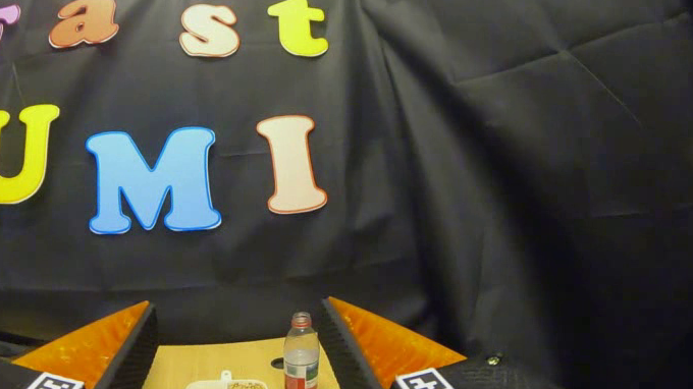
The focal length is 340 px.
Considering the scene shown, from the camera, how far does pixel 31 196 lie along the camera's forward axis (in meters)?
0.536

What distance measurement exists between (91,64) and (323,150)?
0.722 metres

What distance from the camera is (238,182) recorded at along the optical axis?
787mm

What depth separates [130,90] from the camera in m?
0.679

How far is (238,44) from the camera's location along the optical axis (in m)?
0.832

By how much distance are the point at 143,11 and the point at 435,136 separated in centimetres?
96.2

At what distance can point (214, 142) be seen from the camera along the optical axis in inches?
30.31

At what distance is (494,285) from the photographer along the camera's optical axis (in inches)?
28.43

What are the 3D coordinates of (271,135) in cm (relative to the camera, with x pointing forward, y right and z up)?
(83.4, -19.4, 17.5)

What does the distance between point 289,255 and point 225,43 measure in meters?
0.706

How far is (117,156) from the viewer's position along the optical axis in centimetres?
65.6

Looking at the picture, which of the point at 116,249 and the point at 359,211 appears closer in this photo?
the point at 116,249

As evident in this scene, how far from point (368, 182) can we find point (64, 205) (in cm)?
82.3

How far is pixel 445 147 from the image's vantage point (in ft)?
2.792

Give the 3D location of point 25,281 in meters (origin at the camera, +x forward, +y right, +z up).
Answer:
(0.515, -0.786, -0.296)

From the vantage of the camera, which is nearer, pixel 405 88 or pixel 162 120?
pixel 162 120

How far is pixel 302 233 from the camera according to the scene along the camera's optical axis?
2.773ft

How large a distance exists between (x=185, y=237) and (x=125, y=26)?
731 millimetres

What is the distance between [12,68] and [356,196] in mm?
1114

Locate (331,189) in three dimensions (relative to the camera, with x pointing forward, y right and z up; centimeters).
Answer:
(88.7, -4.0, 1.4)
